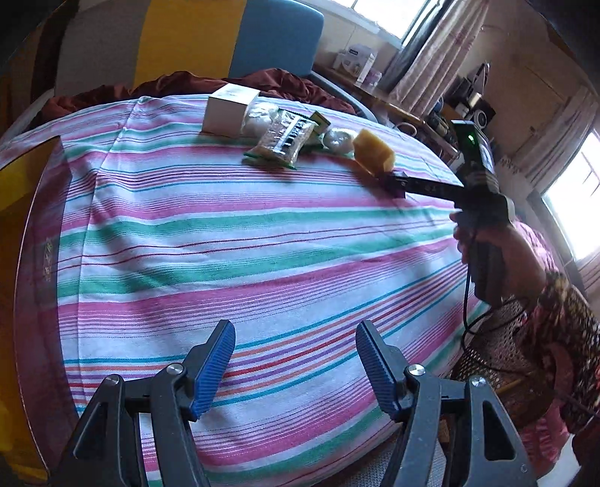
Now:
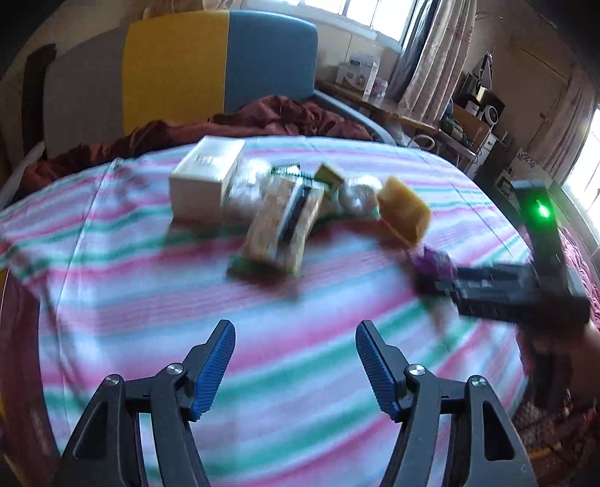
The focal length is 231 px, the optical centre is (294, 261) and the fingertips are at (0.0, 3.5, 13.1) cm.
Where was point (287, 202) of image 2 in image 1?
[288, 126]
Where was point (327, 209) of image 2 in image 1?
[315, 140]
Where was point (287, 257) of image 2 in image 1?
[287, 155]
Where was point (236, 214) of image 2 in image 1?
[251, 129]
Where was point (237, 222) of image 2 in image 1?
[250, 137]
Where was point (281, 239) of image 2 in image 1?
[282, 146]
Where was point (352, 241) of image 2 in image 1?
[331, 165]
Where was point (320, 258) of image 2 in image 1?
[307, 167]
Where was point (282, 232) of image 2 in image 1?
[283, 142]
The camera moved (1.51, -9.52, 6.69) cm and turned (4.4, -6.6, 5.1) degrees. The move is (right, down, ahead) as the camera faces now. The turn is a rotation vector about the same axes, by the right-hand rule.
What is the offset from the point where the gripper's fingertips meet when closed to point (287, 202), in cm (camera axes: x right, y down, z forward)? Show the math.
In image 1: (288, 126)
Lens distortion: too large to triangulate
Estimated depth ≈ 19.1 cm
Right of the camera = (x − centre x) × depth ÷ focal length = (287 − 294) × 19.1 ÷ 231 = -0.6 cm
Down from the camera = (y − centre y) × depth ÷ focal length = (202 − 261) × 19.1 ÷ 231 = -4.9 cm
From the fingertips = (right, down, depth) − fingertips = (-0.6, -4.9, 19.1) − (0.0, 3.5, 13.1) = (-0.6, -8.4, 6.0) cm
Would the fingertips close on that exact spot? no
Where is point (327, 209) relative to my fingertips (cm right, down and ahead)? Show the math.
In image 1: (315, 140)
Lens distortion: too large to triangulate
Estimated depth ≈ 23.1 cm
Right of the camera = (x − centre x) × depth ÷ focal length = (327 − 294) × 23.1 ÷ 231 = 3.3 cm
Down from the camera = (y − centre y) × depth ÷ focal length = (209 − 261) × 23.1 ÷ 231 = -5.2 cm
From the fingertips = (right, down, depth) − fingertips = (3.3, -5.2, 23.1) − (0.0, 3.5, 13.1) = (3.3, -8.7, 10.0) cm
Would the fingertips close on that exact spot? no
